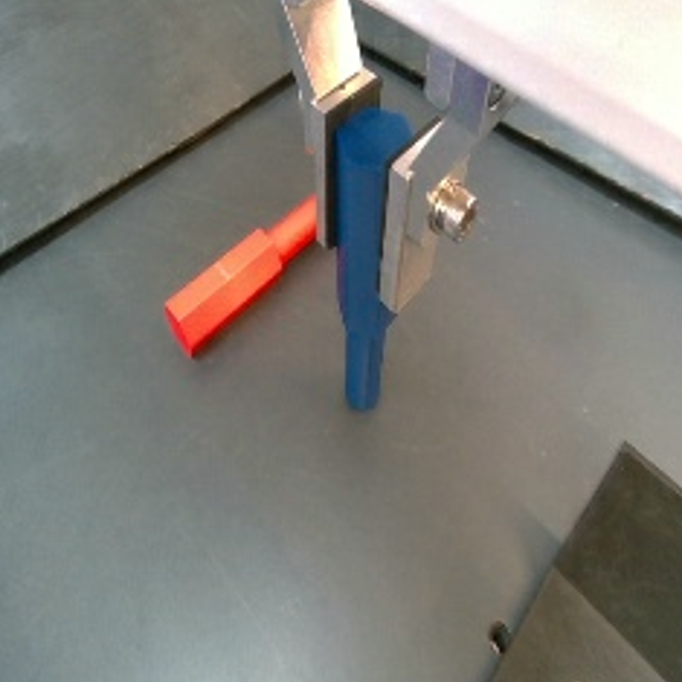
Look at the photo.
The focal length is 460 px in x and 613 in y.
is the camera less than 9.6 inches away from the spot at <53, 567>

yes

distance from camera to the spot at <230, 642>? I need it in inches.

6.1 inches.

In this picture, how far from the camera is the spot at <407, 42>? I need it in inches.

I'd estimate 13.2 inches.

